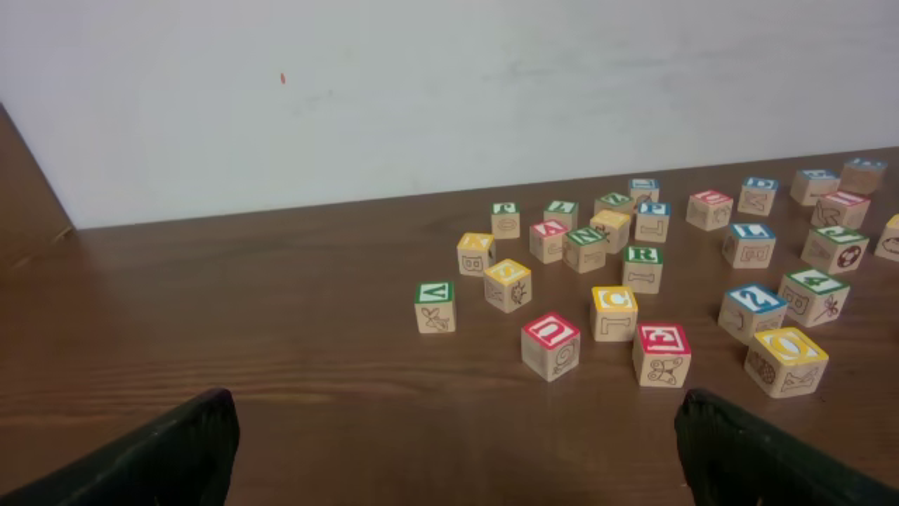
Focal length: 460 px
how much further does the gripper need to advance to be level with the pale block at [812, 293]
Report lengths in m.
0.207 metres
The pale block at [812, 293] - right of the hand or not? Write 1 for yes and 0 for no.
1
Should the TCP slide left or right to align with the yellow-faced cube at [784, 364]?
Right
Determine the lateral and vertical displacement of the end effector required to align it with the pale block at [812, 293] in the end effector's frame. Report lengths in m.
Right 0.257 metres, then down 0.095 metres
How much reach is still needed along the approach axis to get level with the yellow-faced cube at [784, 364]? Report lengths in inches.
5.7 inches
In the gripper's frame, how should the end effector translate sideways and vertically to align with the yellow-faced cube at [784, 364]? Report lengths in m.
Right 0.199 metres, then down 0.107 metres
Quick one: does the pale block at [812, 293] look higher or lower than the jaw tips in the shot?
Higher
